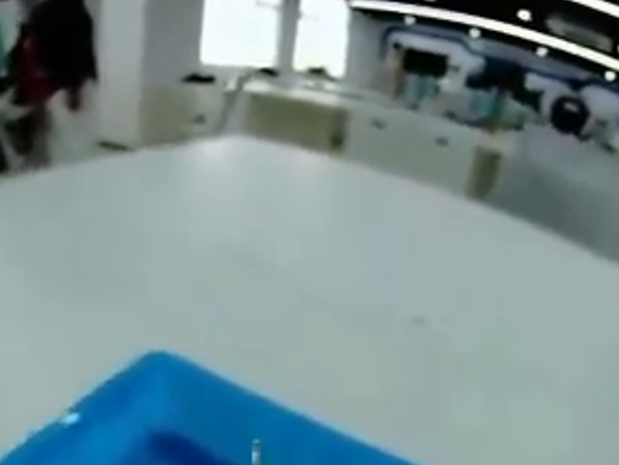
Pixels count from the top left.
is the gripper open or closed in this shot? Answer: I can't tell, because no gripper fingers are clearly visible in the photo.
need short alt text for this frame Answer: Blurry wrist-camera view of a white table with a blue container in the foreground.
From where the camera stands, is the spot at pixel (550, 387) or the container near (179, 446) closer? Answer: the container near (179, 446)
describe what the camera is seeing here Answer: A blurry view across a large white tabletop with part of a blue tray or bin at the bottom edge, and a bright room with counters, windows and ceiling lights behind it.
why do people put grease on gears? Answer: Grease cuts friction and wear between the teeth and helps protect them from corrosion.
